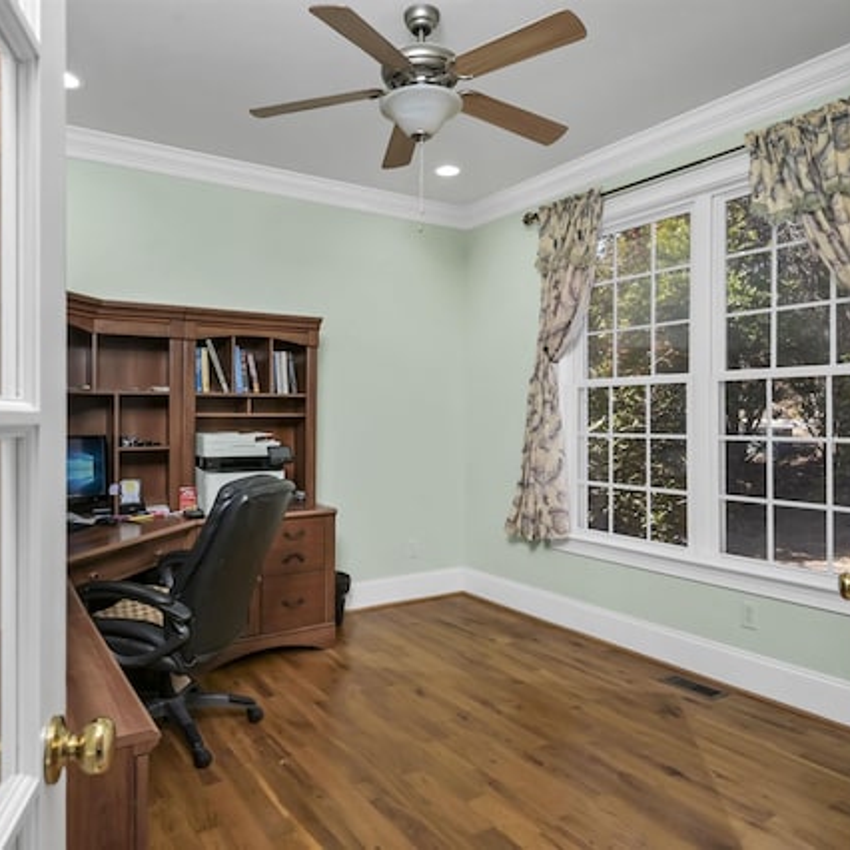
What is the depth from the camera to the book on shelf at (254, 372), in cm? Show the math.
Edges: (249, 351), (256, 393)
Physical size parallel to the image plane ≈ 24.0 cm
Size in the image = √((256 - 249)² + (393 - 351)²) = 43 px
Focal length ≈ 650 px
Depth = focal length × physical size / size in the image = 650 × 24.0 / 43 = 362.8 cm
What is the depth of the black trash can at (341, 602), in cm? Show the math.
Edges: (340, 570), (340, 627)
Physical size parallel to the image plane ≈ 33.6 cm
Size in the image = 627 - 570 = 57 px
Depth = focal length × physical size / size in the image = 650 × 33.6 / 57 = 383.2 cm
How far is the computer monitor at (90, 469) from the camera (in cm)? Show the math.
Edges: (86, 435), (88, 512)
Physical size parallel to the image plane ≈ 37.4 cm
Size in the image = √((88 - 86)² + (512 - 435)²) = 77 px
Depth = focal length × physical size / size in the image = 650 × 37.4 / 77 = 315.7 cm
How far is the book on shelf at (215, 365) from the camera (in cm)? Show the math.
Edges: (207, 339), (226, 392)
Physical size parallel to the image plane ≈ 31.6 cm
Size in the image = √((226 - 207)² + (392 - 339)²) = 56 px
Depth = focal length × physical size / size in the image = 650 × 31.6 / 56 = 366.8 cm
